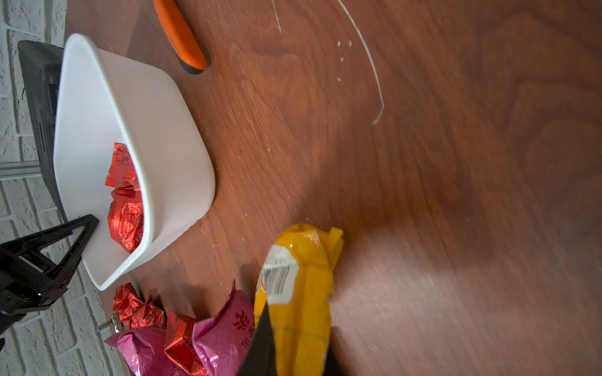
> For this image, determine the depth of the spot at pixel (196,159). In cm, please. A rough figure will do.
17cm
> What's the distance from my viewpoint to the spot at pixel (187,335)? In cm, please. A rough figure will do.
21cm
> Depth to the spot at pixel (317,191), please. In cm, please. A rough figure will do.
13cm
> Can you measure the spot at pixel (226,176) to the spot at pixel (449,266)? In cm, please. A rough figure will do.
16cm
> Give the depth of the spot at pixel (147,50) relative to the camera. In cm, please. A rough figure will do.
22cm
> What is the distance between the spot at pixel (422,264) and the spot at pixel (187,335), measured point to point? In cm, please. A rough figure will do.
23cm
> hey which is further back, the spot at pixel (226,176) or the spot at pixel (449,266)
the spot at pixel (226,176)
